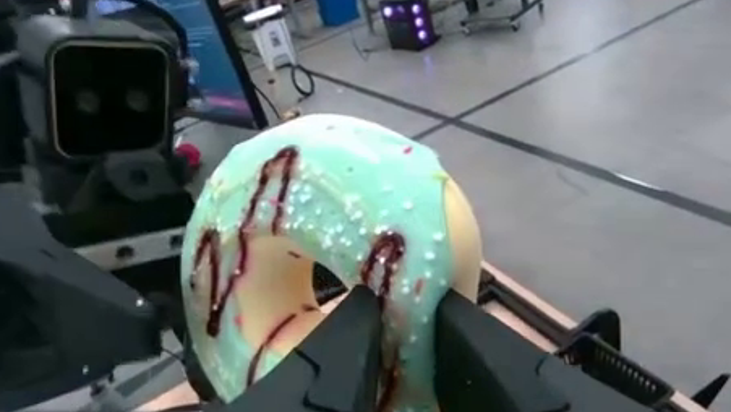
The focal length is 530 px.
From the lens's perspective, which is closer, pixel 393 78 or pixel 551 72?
pixel 551 72

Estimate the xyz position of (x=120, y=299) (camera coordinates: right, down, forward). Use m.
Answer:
(-0.057, 0.022, 0.120)

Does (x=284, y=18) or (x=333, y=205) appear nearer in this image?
(x=333, y=205)

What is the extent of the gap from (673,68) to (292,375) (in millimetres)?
3774

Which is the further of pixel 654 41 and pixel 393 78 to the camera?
pixel 393 78

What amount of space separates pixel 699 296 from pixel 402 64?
3709mm

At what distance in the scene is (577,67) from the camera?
366.4 centimetres

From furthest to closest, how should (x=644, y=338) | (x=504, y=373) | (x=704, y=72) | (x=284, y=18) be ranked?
(x=284, y=18), (x=704, y=72), (x=644, y=338), (x=504, y=373)

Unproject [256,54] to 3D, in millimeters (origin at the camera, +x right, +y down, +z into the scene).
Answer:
(-1325, -1841, 6436)

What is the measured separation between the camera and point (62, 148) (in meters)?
0.190

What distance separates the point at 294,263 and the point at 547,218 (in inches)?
92.29

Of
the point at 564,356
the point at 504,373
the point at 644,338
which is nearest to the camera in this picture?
the point at 504,373

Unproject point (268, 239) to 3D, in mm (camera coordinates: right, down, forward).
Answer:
(-22, 7, 117)

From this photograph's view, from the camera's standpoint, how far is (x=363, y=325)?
85mm

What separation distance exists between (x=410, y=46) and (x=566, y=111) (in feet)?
8.562

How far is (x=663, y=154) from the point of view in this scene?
2.485m

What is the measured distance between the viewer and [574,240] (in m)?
2.140

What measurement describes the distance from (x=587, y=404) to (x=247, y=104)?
86.1 centimetres

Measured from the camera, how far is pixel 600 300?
1.823 meters

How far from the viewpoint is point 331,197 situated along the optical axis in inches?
4.24

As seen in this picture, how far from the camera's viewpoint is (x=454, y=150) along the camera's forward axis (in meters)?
3.150

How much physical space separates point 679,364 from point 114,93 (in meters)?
1.747

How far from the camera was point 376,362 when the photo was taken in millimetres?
93
